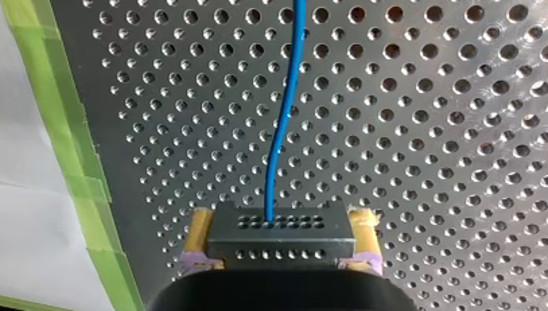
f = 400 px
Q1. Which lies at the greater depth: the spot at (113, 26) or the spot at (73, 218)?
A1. the spot at (73, 218)

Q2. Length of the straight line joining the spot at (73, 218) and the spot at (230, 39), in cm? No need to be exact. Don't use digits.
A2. twenty-six centimetres

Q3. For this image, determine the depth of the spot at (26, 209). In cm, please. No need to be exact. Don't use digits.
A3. forty-one centimetres

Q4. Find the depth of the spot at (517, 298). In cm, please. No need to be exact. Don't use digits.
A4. thirty-one centimetres

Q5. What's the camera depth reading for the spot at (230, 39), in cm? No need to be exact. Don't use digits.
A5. twenty-five centimetres

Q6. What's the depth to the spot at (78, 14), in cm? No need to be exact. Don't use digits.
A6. twenty-seven centimetres

